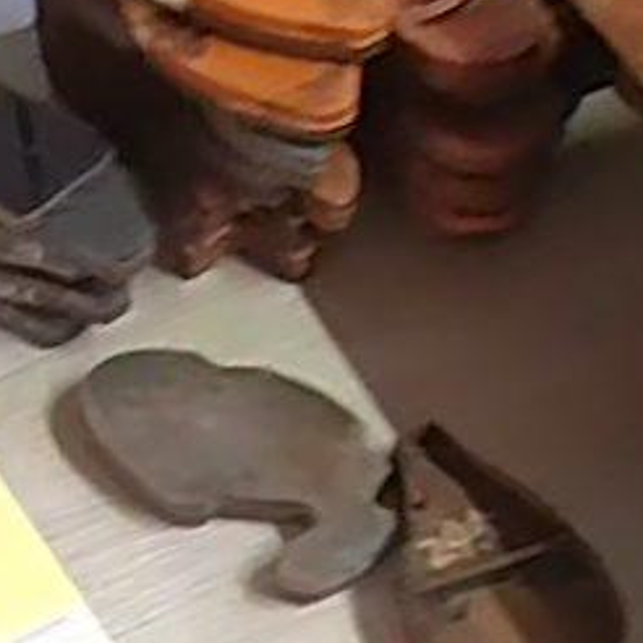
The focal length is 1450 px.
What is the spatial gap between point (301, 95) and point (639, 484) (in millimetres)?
311

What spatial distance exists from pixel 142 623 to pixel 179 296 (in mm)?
225

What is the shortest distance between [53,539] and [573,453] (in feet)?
1.098

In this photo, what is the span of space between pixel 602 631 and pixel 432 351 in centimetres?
26.6

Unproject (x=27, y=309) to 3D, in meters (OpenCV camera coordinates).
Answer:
(-0.163, -0.007, 0.801)

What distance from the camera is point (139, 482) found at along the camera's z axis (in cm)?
74.9

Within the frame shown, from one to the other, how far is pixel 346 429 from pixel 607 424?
195 mm

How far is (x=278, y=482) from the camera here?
2.442 ft

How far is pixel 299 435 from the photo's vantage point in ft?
2.519

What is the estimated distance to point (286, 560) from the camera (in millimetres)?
726

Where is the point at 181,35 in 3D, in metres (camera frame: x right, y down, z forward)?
(-0.075, -0.151, 0.790)

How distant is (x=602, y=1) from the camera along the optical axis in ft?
2.432

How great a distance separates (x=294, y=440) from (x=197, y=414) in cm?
5.3

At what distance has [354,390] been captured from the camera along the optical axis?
0.809 meters

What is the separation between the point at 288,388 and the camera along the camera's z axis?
2.584 feet

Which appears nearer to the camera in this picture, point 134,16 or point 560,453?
point 134,16

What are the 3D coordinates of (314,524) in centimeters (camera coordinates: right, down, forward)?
(-0.3, 10.3, 73.8)

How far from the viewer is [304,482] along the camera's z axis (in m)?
0.746

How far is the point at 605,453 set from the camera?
0.890m
